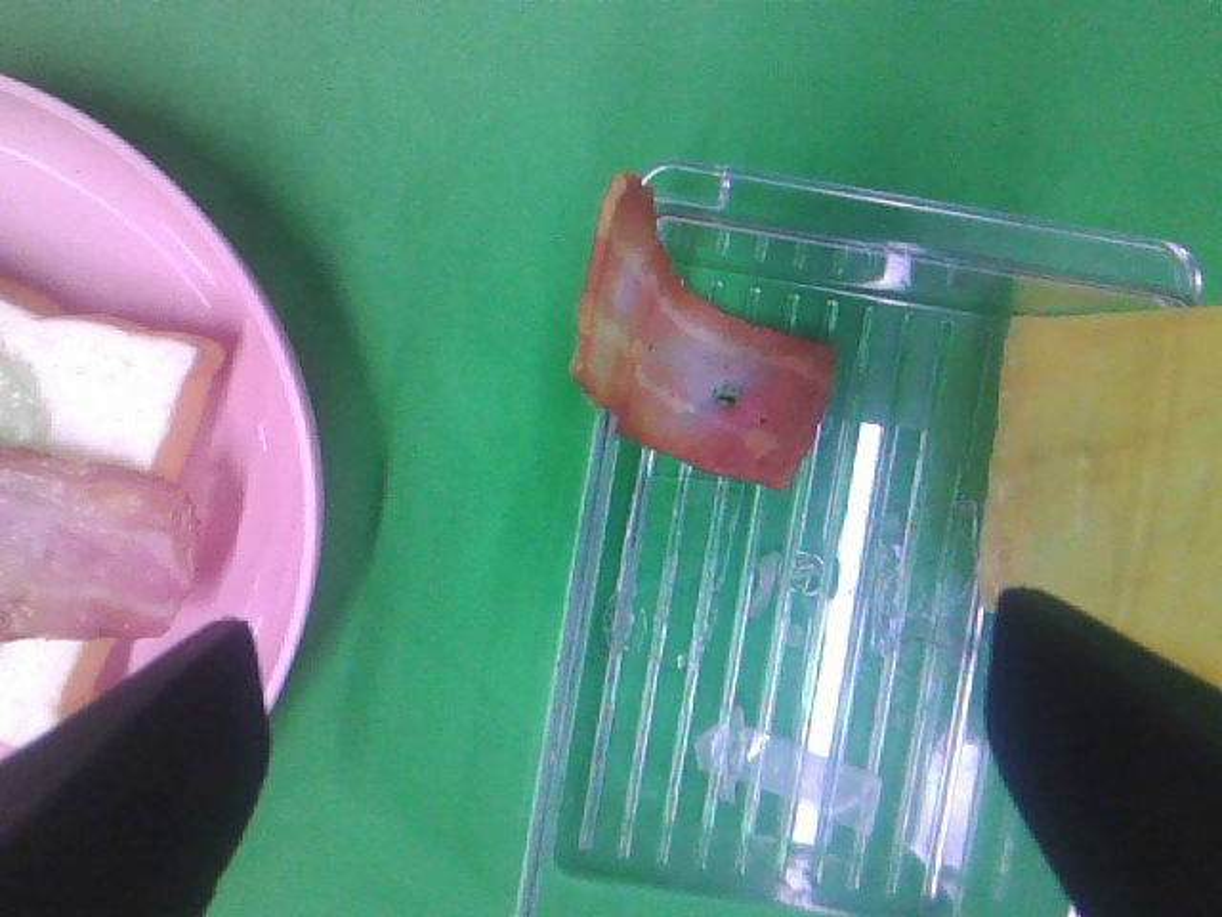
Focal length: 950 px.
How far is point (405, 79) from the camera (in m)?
0.26
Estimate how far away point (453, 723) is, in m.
0.27
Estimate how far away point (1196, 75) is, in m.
0.27
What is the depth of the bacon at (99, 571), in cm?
23.5
